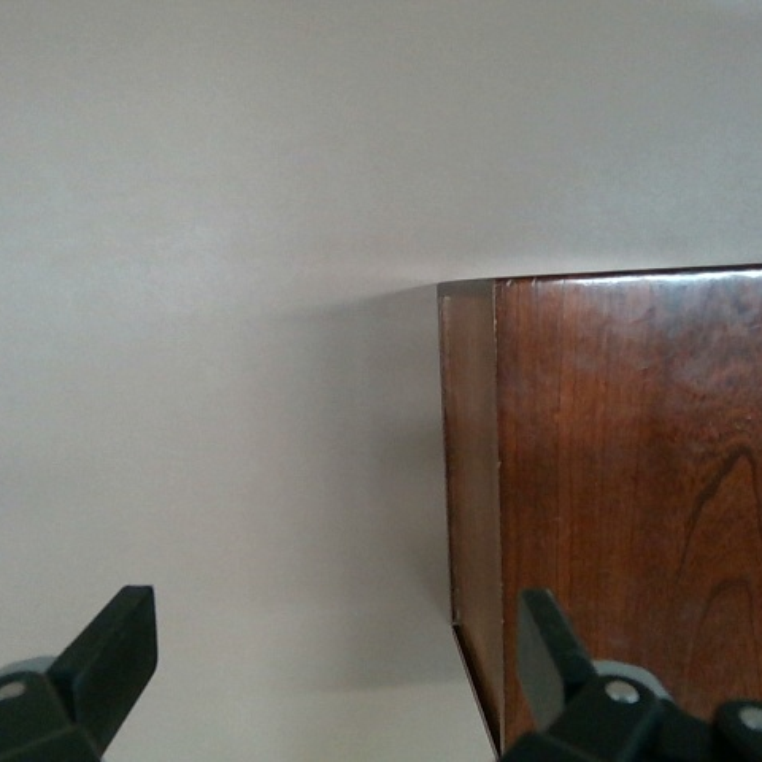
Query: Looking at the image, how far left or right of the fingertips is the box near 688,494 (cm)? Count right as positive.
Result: 21.1
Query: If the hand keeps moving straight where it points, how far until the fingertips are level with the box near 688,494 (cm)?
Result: 22.8
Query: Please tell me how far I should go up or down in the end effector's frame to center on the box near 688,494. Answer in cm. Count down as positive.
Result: 2.6
